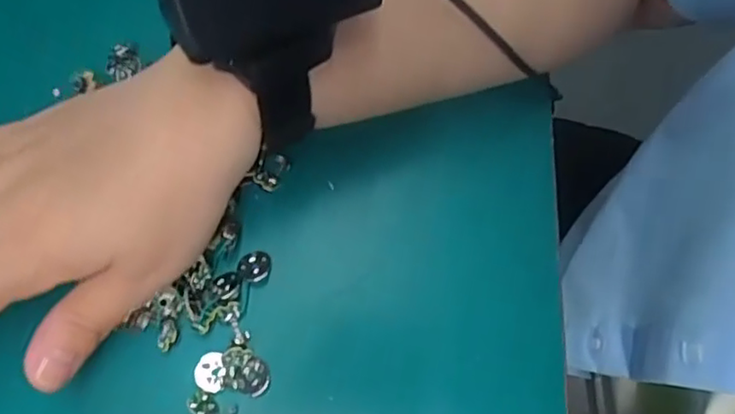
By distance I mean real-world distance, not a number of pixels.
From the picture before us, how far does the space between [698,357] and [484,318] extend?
0.571 feet

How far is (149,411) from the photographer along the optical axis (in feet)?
0.865

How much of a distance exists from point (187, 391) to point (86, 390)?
0.136 ft

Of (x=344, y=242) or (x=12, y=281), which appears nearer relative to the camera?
(x=12, y=281)

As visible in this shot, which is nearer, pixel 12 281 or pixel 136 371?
pixel 12 281

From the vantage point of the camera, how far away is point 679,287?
0.255 m

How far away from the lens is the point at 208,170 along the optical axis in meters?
0.236

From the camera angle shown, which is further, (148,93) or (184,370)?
(184,370)

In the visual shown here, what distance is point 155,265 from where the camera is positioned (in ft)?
0.780

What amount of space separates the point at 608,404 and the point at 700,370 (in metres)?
0.125

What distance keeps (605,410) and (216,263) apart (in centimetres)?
22.6

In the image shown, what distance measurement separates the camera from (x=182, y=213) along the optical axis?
0.780ft

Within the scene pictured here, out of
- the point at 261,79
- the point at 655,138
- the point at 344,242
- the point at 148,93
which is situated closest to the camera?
the point at 261,79

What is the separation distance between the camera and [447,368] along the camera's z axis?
0.394 m

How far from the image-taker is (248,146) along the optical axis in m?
0.239

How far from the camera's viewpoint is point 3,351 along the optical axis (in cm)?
26.6

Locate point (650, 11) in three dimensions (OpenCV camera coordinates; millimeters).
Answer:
(135, -93, 305)

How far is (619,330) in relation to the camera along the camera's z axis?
0.308 meters

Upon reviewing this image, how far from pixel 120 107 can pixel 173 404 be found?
0.122 m

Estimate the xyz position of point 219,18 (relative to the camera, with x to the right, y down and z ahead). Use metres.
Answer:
(-0.045, -0.057, 0.195)

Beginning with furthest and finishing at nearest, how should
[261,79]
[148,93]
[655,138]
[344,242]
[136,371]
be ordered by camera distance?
[344,242]
[655,138]
[136,371]
[148,93]
[261,79]

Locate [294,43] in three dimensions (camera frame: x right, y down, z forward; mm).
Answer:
(-24, -54, 212)
